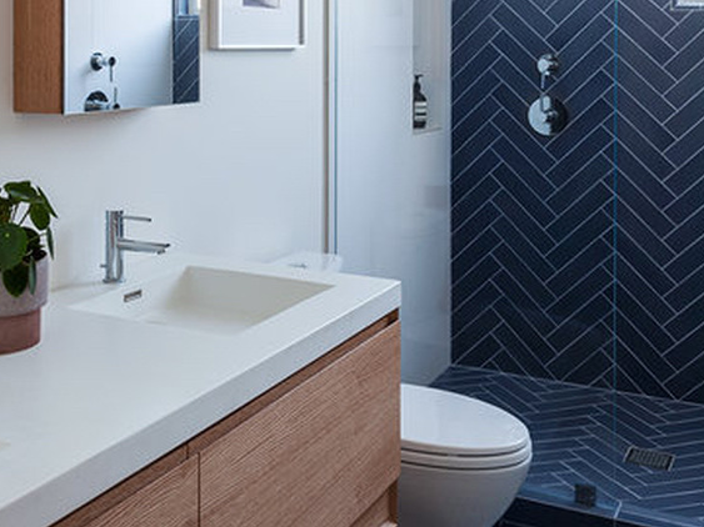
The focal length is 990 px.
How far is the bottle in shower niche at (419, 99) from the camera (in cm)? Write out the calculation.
Opposite edges: (420, 74), (420, 131)
Physical size ≈ 18.3 cm
Size in pixels = 131 - 74 = 57 px
Depth = focal length × physical size / size in pixels = 990 × 18.3 / 57 = 317.8 cm
